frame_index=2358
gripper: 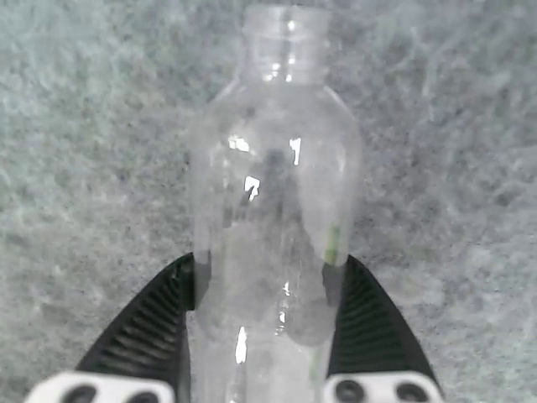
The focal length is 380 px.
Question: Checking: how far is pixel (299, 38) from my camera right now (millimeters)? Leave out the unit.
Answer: 100

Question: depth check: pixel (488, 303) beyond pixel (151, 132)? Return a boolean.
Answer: True

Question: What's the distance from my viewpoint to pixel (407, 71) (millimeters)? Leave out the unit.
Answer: 109

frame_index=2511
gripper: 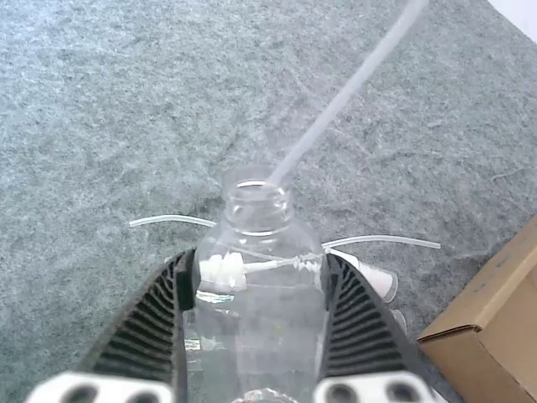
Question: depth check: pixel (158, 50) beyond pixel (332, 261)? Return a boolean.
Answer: True

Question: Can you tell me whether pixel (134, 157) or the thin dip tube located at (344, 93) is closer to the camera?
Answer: pixel (134, 157)

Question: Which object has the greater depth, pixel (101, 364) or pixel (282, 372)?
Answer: pixel (282, 372)

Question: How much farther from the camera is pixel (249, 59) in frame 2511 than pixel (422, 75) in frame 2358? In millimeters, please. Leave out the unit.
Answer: 179

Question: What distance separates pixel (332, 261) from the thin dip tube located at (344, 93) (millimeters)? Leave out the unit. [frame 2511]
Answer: 199

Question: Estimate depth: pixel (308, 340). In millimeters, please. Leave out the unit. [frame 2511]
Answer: 127

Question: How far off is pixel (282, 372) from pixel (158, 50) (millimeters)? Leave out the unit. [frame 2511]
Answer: 241

